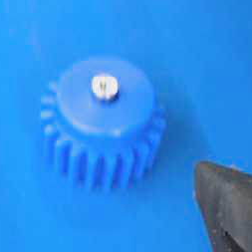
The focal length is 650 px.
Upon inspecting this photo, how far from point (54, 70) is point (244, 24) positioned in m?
0.128

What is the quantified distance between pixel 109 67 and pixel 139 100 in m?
0.025

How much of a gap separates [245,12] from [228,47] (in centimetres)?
3.5

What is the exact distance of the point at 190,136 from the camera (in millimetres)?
362

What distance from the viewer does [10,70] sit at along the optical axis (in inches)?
14.69

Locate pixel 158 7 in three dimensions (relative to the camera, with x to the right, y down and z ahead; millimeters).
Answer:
(21, -76, 418)

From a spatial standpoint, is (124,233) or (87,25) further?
(87,25)

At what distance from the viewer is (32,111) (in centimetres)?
35.9

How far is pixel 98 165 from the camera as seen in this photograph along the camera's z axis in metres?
0.320

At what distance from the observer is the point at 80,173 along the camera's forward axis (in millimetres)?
332

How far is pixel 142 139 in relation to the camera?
32.0cm

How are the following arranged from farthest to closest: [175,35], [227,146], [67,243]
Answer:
[175,35]
[227,146]
[67,243]

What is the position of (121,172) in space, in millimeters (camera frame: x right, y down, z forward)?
(-3, 24, 329)

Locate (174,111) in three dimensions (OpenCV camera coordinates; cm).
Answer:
(2.8, -0.8, 37.1)

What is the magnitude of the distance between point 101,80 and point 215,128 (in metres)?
0.084

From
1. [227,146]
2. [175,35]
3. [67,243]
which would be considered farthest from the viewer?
[175,35]

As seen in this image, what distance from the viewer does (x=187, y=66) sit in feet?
1.288

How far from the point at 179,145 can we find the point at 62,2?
124 millimetres

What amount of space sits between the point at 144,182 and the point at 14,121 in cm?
7.9

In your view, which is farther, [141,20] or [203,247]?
[141,20]

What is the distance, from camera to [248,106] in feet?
1.248

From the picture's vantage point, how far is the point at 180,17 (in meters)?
0.415
